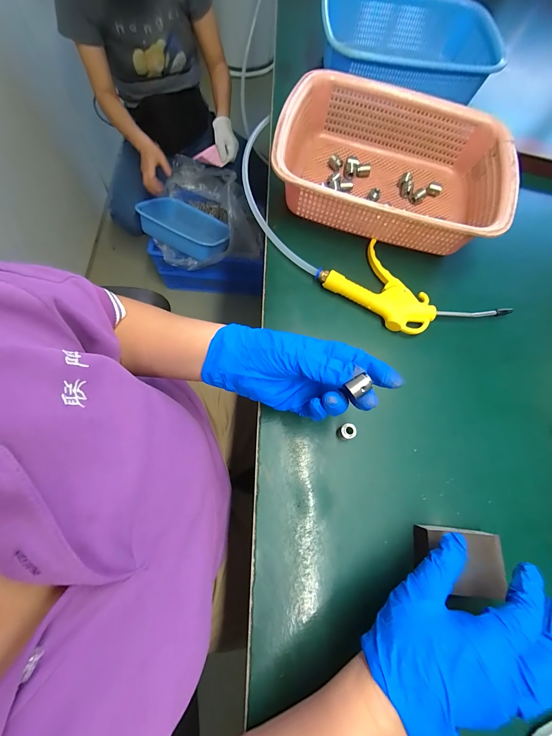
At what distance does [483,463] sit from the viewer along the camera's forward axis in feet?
1.067

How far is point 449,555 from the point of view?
0.238 metres

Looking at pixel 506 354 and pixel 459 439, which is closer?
pixel 459 439

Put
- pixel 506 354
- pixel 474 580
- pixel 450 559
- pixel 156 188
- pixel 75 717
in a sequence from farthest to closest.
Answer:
pixel 156 188 → pixel 506 354 → pixel 474 580 → pixel 450 559 → pixel 75 717

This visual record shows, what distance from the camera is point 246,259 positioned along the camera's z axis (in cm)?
108.4

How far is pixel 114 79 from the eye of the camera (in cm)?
95.8

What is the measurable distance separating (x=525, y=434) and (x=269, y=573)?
31.8 centimetres

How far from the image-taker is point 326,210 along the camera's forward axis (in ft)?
1.226

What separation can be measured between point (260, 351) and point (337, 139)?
0.395 meters

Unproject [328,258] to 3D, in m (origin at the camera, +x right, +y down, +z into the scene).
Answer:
(0.073, -0.152, 0.416)

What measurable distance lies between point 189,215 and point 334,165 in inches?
31.93

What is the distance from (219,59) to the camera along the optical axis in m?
0.916

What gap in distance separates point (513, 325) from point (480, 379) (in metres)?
0.085

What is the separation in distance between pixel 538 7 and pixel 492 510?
134.8cm

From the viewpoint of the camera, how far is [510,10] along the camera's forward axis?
2.753ft

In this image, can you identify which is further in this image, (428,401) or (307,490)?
(428,401)

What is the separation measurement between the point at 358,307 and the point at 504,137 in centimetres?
29.5

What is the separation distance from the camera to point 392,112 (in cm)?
41.8

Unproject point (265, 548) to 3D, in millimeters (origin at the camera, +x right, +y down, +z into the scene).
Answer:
(-9, 167, 278)

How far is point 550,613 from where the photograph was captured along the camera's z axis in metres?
0.222

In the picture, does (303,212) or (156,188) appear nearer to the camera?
(303,212)

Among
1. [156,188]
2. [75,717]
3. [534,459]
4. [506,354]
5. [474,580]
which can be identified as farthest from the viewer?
[156,188]

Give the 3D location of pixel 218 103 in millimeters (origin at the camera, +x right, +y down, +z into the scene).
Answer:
(-189, -861, 981)
